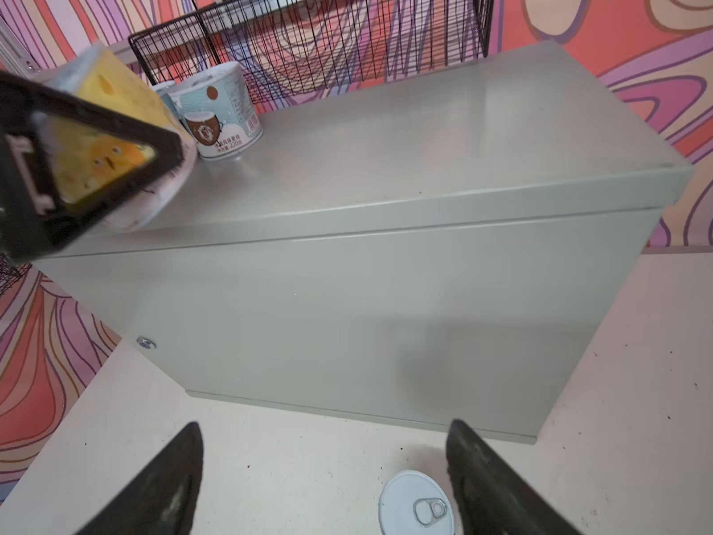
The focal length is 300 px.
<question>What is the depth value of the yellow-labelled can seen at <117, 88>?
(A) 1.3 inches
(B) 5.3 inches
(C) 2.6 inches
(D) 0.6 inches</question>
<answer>(B) 5.3 inches</answer>
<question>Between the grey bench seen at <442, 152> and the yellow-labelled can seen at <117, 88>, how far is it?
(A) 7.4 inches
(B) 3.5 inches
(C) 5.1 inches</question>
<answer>(A) 7.4 inches</answer>
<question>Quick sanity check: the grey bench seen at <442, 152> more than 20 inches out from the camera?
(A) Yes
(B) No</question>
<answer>(B) No</answer>
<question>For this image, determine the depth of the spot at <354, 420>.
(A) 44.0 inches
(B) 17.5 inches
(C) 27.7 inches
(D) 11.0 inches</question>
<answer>(B) 17.5 inches</answer>
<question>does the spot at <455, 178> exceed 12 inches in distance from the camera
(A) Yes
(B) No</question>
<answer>(B) No</answer>
